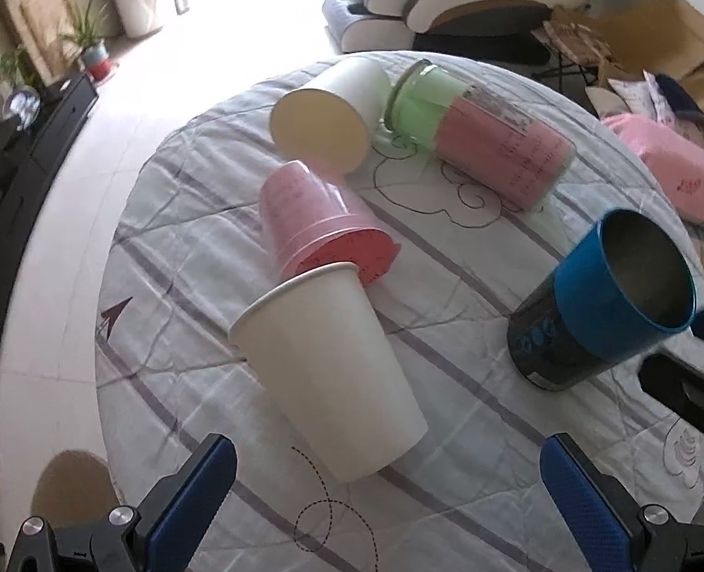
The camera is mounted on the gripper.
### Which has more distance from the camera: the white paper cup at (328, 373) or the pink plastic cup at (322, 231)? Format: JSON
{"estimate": "pink plastic cup"}

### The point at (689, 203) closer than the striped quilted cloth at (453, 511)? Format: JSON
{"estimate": false}

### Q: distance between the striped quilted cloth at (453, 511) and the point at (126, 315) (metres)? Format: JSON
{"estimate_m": 0.237}

